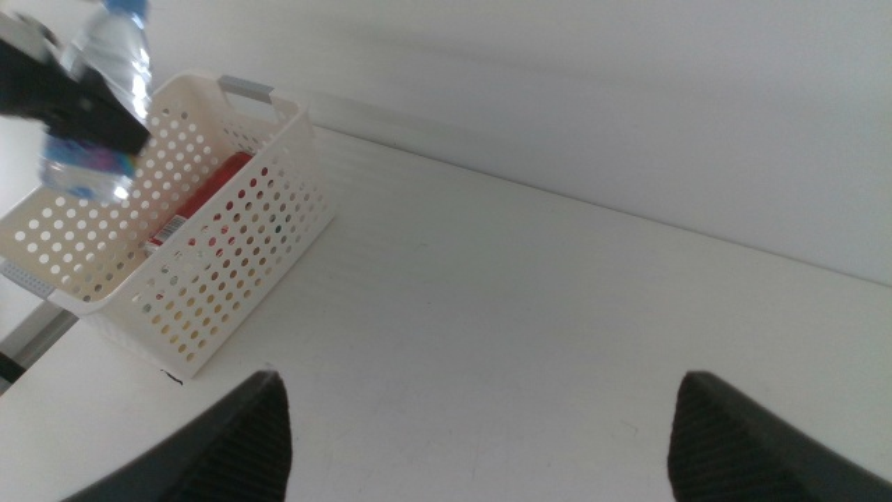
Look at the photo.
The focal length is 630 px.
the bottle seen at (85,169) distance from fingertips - 41.0 cm
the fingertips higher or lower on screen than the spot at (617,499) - higher
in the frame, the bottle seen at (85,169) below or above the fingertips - above
